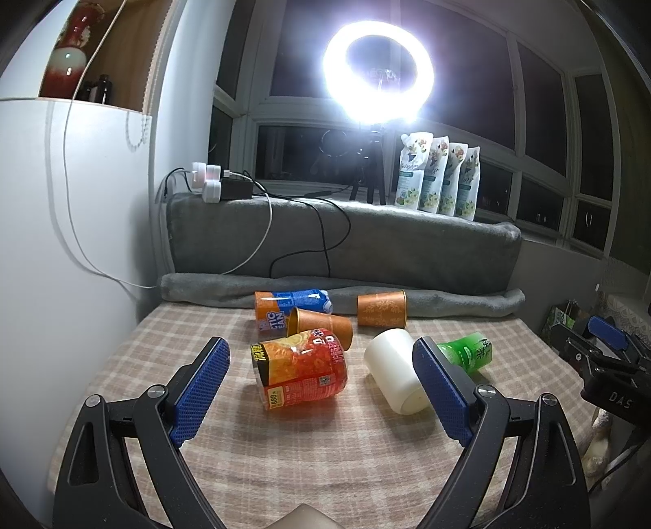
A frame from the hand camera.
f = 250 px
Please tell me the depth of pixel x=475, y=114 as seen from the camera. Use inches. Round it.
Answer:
41 in
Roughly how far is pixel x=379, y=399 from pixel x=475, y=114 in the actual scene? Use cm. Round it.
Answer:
155 cm
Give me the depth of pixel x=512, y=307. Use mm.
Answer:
471 mm
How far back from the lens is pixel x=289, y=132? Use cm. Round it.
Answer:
111 cm
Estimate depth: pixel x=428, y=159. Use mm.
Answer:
595 mm
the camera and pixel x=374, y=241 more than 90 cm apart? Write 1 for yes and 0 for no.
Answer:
0
